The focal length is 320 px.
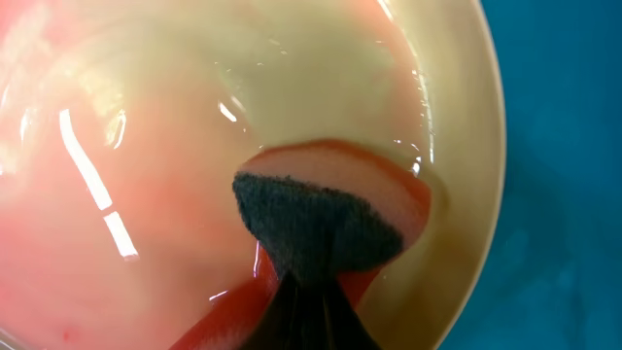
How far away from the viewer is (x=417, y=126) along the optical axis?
98 mm

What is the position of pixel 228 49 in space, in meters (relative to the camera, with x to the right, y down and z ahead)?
(-0.023, -0.036, 0.092)

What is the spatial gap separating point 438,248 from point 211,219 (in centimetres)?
7.6

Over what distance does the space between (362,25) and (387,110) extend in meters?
0.03

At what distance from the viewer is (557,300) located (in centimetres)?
11.3

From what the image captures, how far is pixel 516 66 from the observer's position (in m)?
0.10

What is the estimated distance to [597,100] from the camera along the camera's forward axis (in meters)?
0.10

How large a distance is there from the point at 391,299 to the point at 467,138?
60 mm

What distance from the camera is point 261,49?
9.2 centimetres

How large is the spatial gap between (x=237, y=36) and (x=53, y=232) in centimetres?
8.8

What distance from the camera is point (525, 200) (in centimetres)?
10.6

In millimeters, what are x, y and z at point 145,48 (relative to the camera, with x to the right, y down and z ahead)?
(-48, -37, 92)

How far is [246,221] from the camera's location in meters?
0.10

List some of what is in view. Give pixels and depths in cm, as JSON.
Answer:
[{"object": "red scouring sponge", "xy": [326, 219], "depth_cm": 9.0}]

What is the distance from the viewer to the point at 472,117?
0.322 feet
